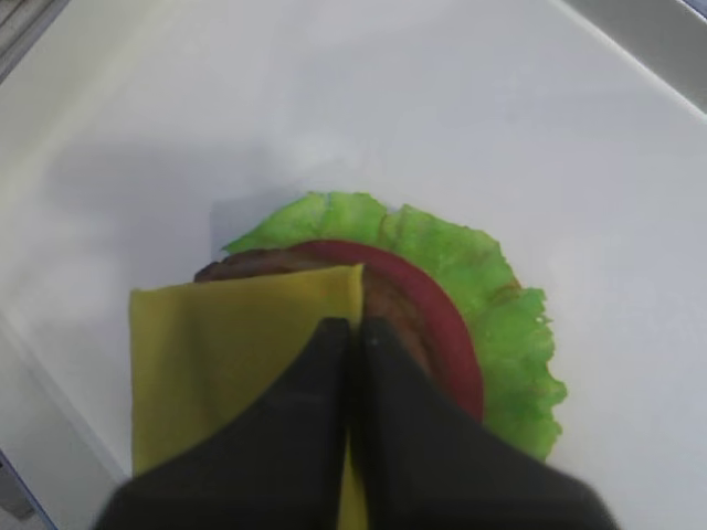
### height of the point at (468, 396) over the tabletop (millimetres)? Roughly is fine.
It's 33 mm up.

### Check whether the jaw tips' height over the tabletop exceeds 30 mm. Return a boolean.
True.

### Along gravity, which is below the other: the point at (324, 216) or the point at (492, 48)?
The point at (492, 48) is lower.

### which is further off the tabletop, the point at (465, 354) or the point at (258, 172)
The point at (465, 354) is higher.

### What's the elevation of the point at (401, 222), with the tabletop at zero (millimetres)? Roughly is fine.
It's 22 mm up.

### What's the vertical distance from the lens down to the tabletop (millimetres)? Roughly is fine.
It's 184 mm up.

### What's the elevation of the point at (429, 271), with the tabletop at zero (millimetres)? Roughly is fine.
Its height is 24 mm.

